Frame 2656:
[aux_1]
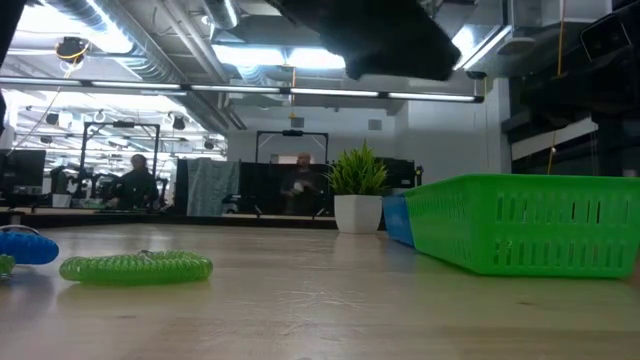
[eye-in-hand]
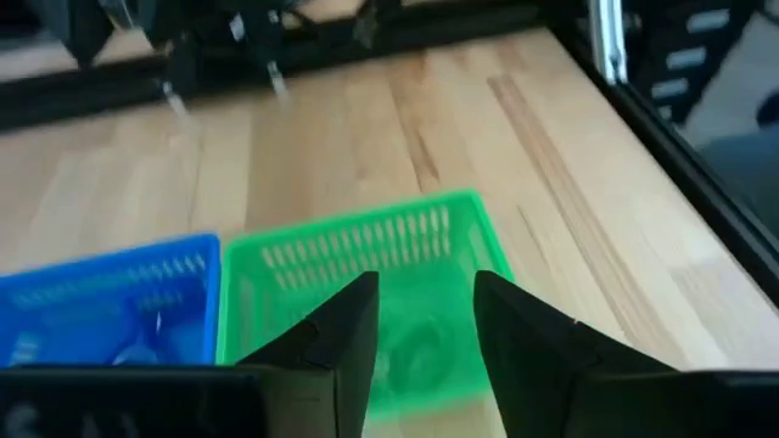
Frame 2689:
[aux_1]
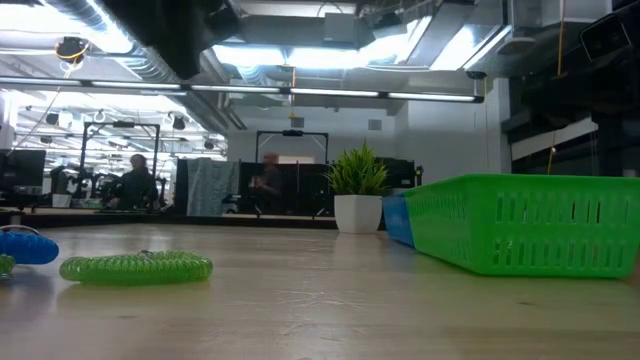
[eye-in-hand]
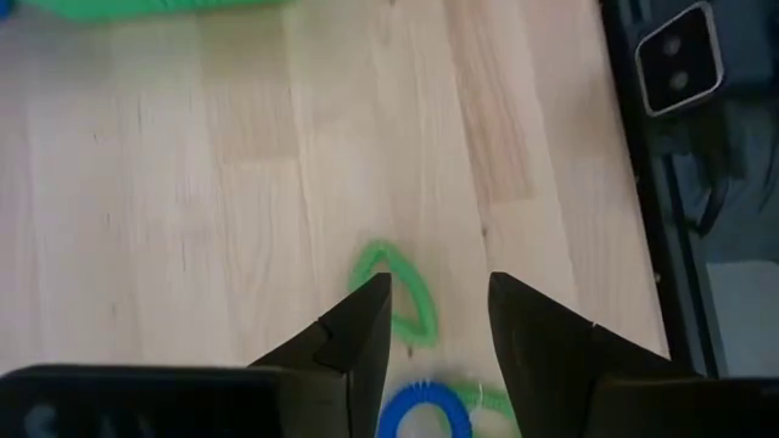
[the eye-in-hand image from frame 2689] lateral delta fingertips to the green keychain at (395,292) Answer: Left by 0.9 cm.
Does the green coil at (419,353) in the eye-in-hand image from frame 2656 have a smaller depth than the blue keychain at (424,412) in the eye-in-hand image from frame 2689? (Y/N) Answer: N.
